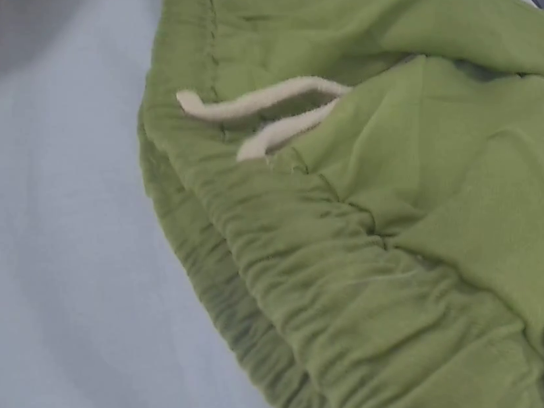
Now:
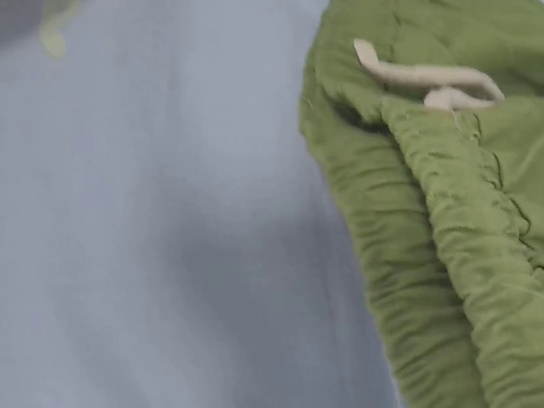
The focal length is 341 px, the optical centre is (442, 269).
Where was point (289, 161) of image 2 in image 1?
[130, 230]
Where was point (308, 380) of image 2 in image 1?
out of view
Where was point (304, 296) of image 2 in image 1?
[152, 355]
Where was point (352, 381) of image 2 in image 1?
out of view
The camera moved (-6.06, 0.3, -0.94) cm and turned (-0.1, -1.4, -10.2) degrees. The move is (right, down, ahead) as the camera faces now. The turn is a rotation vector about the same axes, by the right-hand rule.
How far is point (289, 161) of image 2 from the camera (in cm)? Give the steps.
Same point in image 1: (130, 230)
Lens distortion: too large to triangulate
Depth ≈ 12.0 cm
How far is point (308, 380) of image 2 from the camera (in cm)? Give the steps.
Same point in image 1: out of view, so can't triangulate
Depth ≈ 10.4 cm
